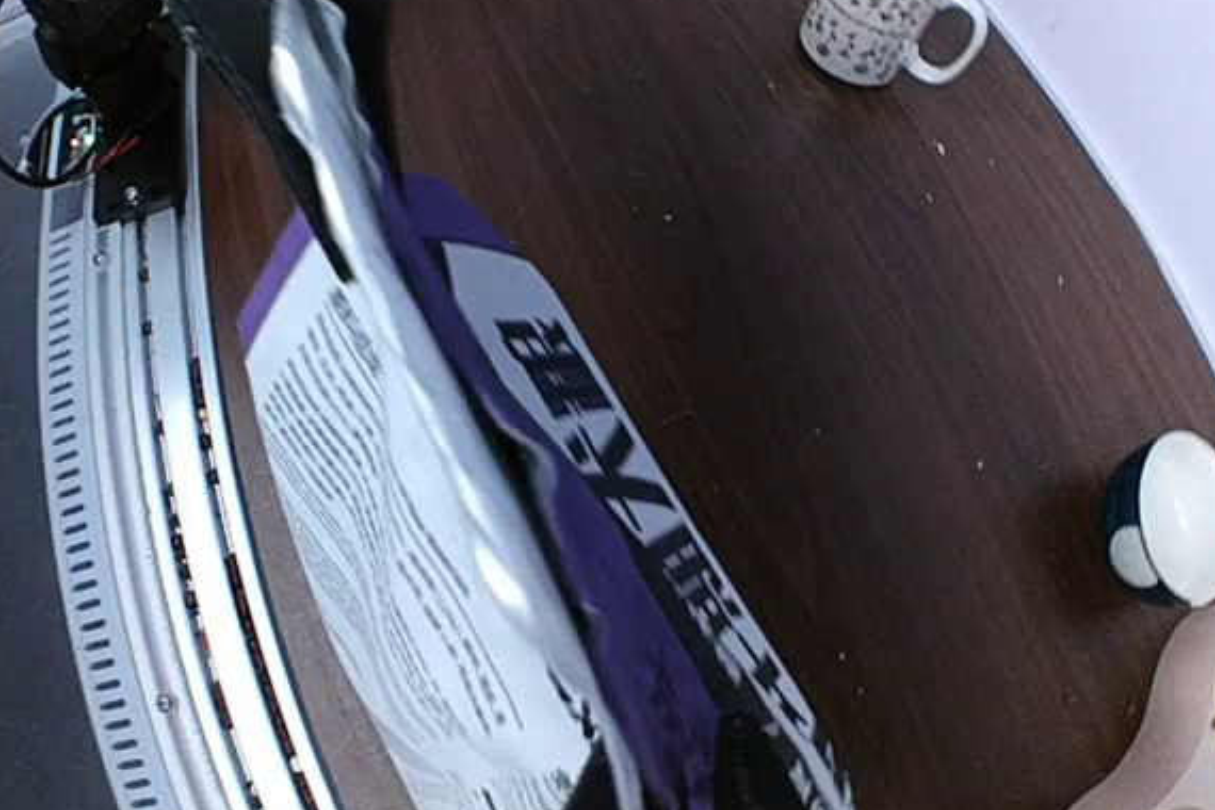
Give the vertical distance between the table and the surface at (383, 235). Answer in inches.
It's 11.3 inches up.

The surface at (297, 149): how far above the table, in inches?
Its height is 11.4 inches.

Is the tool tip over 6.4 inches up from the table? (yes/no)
yes

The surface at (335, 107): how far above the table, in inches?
Its height is 11.7 inches.

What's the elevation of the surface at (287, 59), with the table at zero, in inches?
It's 12.0 inches up.

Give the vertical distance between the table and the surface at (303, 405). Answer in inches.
It's 8.9 inches up.

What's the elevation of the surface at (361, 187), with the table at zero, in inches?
Its height is 11.4 inches.

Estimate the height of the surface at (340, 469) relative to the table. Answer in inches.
It's 8.6 inches up.

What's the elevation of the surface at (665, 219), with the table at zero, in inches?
It's 0.0 inches up.

